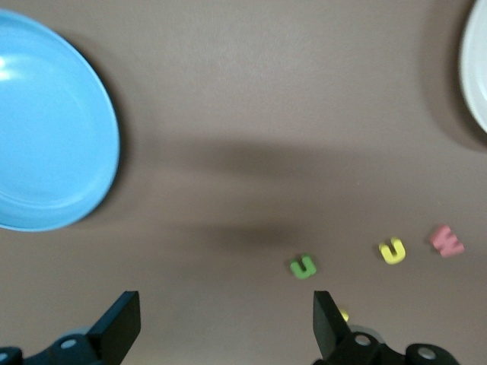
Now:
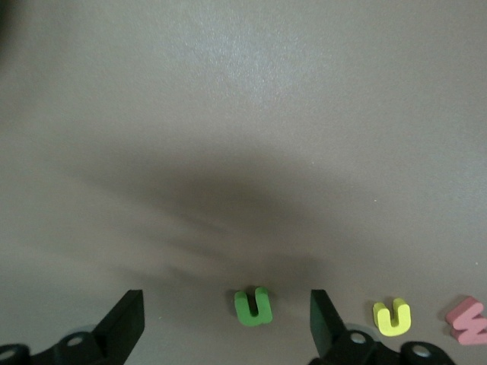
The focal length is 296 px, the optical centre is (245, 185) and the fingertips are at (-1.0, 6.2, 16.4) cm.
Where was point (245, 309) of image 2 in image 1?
[297, 268]
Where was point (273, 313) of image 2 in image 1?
[316, 267]
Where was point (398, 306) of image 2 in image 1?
[394, 242]
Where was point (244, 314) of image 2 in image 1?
[297, 271]
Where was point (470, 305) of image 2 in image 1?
[442, 230]
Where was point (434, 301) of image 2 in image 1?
[418, 233]
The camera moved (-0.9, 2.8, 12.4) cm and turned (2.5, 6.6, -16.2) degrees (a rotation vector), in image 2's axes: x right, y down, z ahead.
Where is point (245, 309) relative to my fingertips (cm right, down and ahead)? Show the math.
Same point in image 1: (297, 268)
Lens distortion: small, but there's too little parallax to triangulate reliably
Depth ≈ 19.9 cm
Right of the camera = (x - centre x) × depth / focal length = (245 - 245) × 19.9 / 296 = 0.0 cm
Down from the camera = (y - centre y) × depth / focal length = (309 - 185) × 19.9 / 296 = 8.3 cm
Offset = (right, down, depth) - fingertips = (0.0, 8.3, 19.9) - (-1.0, 6.2, 16.4) = (1.0, 2.1, 3.5) cm
Between the fingers? no
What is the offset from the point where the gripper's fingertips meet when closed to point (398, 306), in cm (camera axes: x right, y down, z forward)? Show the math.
Same point in image 1: (394, 242)
Lens distortion: small
Without the rotation = (394, 242) rotated by (-2.5, -6.6, 16.2) degrees = (333, 286)
Disparity in x = 333 - 398 = -65 px
Pixels from centre = 333 - 245 = 88 px
Depth = (focal length × move right - pixels from centre × move ahead) / disparity = (296 × (-0.9) - 88 × 12.4) / (-65) = (-266.4 - 1091.2) / (-65) = -1357.6 / (-65) = 20.9 cm
Right of the camera = (x - centre x) × depth / focal length = (398 - 245) × 20.9 / 296 = 10.8 cm
Down from the camera = (y - centre y) × depth / focal length = (306 - 185) × 20.9 / 296 = 8.5 cm
Offset = (right, down, depth) - fingertips = (10.8, 8.5, 20.9) - (-1.0, 6.2, 16.4) = (11.8, 2.3, 4.5) cm
Between the fingers? no
